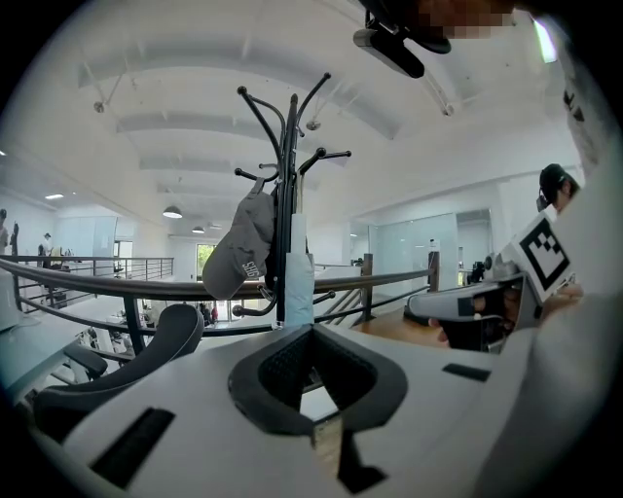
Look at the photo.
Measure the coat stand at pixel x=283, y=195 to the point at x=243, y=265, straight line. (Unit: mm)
200 mm
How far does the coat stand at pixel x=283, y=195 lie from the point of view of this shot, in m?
0.362 m
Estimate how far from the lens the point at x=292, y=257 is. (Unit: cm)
30.0 cm
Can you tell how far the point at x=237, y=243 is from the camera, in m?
0.302 m
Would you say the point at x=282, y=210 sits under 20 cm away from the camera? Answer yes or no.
No
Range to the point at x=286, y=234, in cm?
36.7 cm
